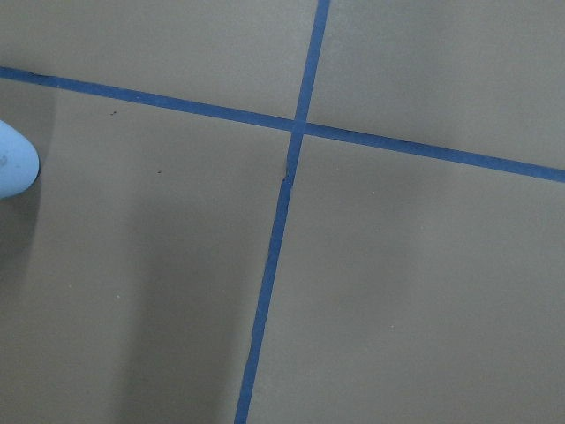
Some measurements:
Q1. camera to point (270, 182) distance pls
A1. 0.349 meters.

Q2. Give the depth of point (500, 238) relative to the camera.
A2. 0.343 meters.

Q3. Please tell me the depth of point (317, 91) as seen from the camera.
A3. 0.350 meters.

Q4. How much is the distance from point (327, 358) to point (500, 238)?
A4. 0.177 meters.

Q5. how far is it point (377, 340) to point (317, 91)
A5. 0.218 meters.

